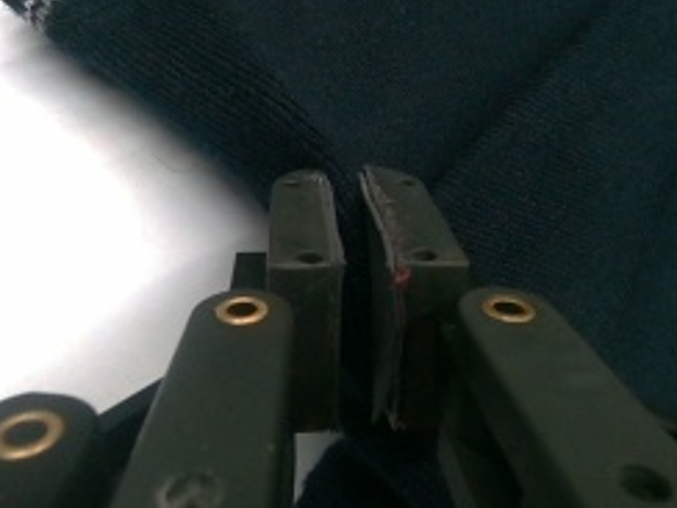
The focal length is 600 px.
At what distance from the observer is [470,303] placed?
8.2 centimetres

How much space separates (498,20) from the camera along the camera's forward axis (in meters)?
0.183

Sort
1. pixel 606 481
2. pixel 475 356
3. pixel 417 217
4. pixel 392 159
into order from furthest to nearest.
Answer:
1. pixel 392 159
2. pixel 417 217
3. pixel 475 356
4. pixel 606 481

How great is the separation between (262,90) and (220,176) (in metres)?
0.029

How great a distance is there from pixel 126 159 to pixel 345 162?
58 millimetres

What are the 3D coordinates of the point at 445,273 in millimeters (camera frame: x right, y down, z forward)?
(15, 3, 88)

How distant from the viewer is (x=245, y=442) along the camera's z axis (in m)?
0.057

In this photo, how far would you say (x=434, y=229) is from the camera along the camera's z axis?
0.097 m

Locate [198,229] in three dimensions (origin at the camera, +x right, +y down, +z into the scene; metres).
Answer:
(-0.034, -0.006, 0.144)

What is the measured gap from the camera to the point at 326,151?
13.3cm

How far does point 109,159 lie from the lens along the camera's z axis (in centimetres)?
15.0

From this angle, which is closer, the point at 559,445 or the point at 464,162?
the point at 559,445

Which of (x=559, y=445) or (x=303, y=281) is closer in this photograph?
(x=559, y=445)

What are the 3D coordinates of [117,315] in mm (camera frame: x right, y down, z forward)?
(-50, 14, 135)

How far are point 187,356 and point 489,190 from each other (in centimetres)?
10.0

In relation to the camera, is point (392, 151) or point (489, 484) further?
point (392, 151)

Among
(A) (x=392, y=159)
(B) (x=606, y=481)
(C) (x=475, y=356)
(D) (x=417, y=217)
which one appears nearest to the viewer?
(B) (x=606, y=481)

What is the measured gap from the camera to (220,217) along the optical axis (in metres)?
0.147

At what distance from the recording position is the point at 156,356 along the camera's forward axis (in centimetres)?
13.3

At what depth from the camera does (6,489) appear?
5.4 cm

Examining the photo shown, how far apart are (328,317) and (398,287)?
0.011m

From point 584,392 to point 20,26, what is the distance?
0.168 m

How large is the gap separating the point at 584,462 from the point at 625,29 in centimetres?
16.8
